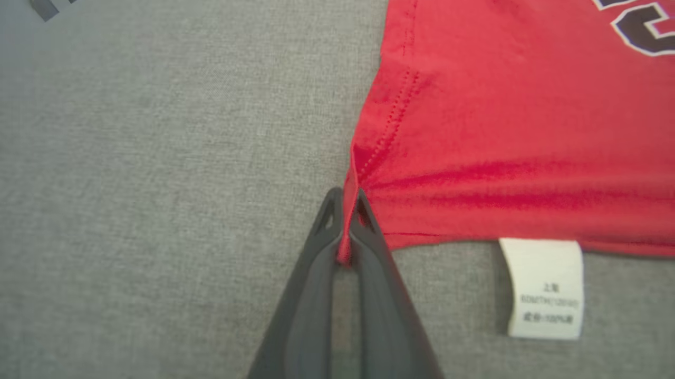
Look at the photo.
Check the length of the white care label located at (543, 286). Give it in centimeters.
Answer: Roughly 3 centimeters.
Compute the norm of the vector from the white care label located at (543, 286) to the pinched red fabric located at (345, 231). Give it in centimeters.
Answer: Roughly 7 centimeters.
